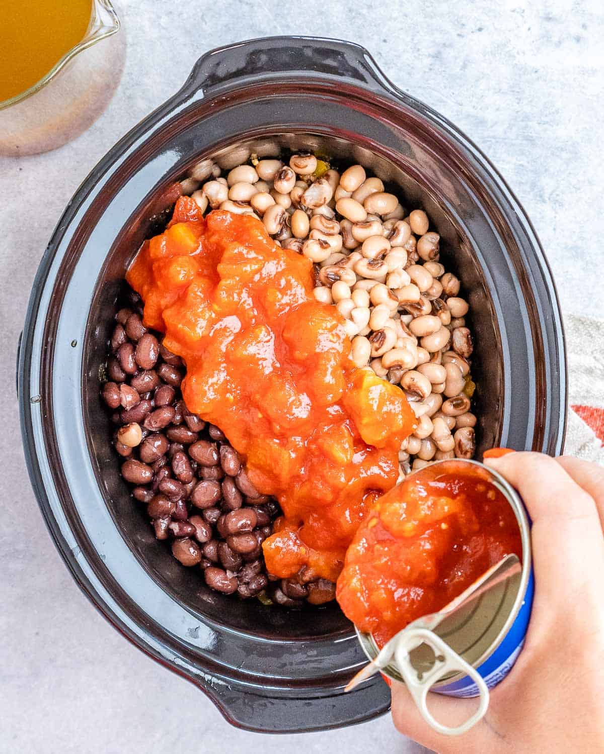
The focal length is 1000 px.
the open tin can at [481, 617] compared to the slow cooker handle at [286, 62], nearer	the open tin can
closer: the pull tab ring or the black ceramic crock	the pull tab ring
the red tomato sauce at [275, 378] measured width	8.2 cm
